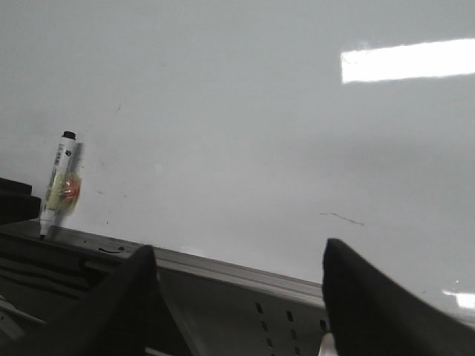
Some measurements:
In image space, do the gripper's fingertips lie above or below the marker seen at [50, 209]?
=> Below
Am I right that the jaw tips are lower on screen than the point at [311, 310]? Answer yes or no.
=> No
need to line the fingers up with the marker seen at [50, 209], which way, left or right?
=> left
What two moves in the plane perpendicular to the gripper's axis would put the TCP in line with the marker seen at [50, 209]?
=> 21.9 cm left, then 12.2 cm down
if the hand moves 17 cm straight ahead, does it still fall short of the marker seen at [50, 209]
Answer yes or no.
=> Yes
